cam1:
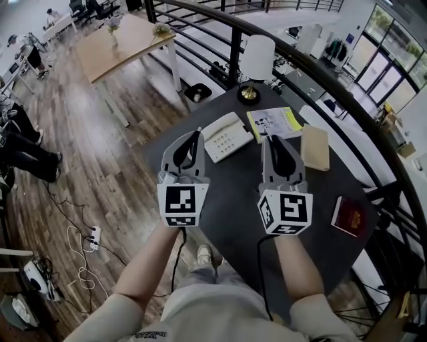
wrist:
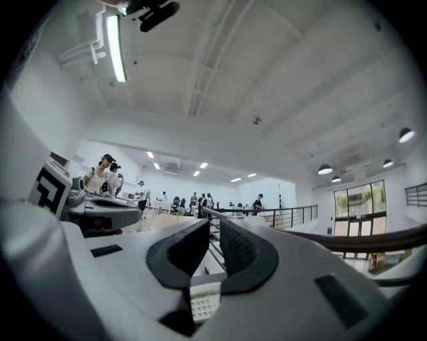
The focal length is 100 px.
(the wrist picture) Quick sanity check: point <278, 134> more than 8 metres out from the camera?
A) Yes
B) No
B) No

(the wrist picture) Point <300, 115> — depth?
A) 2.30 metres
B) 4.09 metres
A) 2.30 metres

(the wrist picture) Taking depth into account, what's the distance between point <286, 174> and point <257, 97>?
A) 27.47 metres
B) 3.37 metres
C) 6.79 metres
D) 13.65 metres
B) 3.37 metres

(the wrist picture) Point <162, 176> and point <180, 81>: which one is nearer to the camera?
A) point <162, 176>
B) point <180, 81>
B) point <180, 81>

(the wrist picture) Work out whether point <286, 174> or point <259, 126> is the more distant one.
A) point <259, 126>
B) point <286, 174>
B) point <286, 174>

